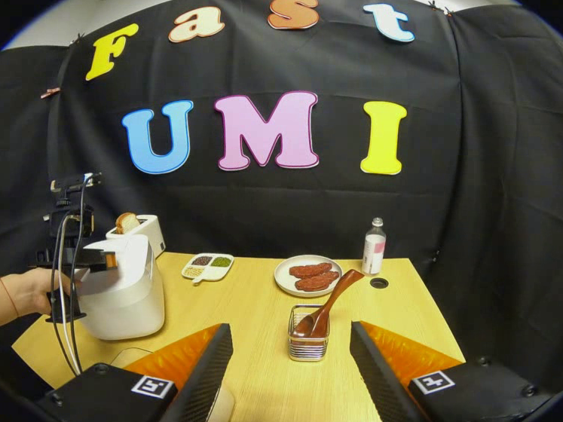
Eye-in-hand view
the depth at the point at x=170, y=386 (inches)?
approx. 2 in

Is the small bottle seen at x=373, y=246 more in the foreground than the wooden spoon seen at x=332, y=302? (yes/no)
no

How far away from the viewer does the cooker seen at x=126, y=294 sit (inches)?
approx. 15 in

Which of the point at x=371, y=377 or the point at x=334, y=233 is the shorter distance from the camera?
the point at x=371, y=377

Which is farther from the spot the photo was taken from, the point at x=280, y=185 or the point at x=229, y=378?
the point at x=280, y=185

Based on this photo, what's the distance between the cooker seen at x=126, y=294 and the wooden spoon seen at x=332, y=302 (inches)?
approx. 16 in

